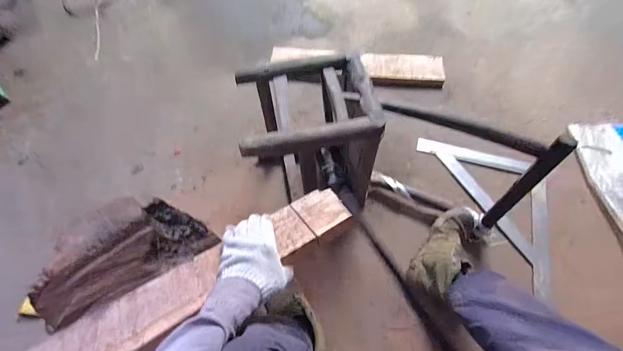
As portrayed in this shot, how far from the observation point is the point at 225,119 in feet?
3.684

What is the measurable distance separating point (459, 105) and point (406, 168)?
38.2cm

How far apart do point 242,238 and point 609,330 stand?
101.7 cm

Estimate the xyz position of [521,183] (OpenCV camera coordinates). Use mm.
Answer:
(472, 19, 679)

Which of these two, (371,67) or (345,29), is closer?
(371,67)

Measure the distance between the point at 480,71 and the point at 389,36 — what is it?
400 millimetres

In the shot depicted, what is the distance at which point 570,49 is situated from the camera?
3.978ft

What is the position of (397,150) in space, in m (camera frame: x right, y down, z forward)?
(0.305, -0.087, 1.074)

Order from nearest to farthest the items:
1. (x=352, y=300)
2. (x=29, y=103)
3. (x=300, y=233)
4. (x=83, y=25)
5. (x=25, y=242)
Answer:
(x=300, y=233), (x=352, y=300), (x=25, y=242), (x=29, y=103), (x=83, y=25)

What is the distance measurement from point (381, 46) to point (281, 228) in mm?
1051

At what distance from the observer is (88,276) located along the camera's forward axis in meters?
0.490

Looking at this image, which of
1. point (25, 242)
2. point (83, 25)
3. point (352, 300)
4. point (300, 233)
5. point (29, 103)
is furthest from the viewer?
point (83, 25)

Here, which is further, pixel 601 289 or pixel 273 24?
pixel 273 24

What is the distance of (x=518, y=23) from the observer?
1425mm

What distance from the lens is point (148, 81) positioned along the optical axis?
1.145 metres

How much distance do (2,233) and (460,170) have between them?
1.455 metres

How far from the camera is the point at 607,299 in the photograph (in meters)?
0.832

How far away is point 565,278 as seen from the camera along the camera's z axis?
92.0 cm

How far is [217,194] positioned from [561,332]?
0.894 meters

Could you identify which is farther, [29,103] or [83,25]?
[83,25]

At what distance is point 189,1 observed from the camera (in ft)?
4.592

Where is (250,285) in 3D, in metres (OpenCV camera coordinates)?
(-0.089, 0.161, 0.441)

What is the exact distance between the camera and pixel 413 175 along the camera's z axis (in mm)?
990
